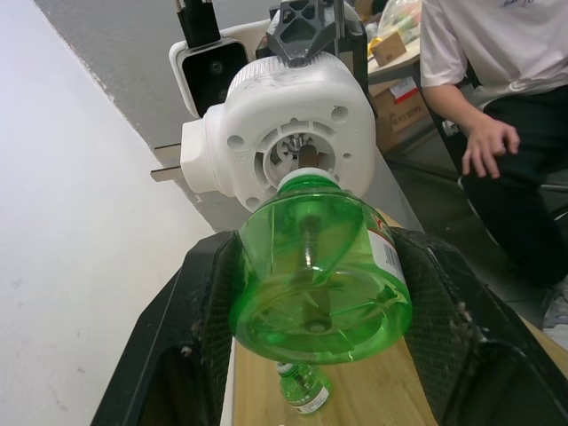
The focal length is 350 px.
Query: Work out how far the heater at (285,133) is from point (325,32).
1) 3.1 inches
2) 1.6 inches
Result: 2
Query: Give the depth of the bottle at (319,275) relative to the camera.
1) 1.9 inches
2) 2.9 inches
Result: 2
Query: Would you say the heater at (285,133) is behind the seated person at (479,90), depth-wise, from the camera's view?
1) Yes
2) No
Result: 2
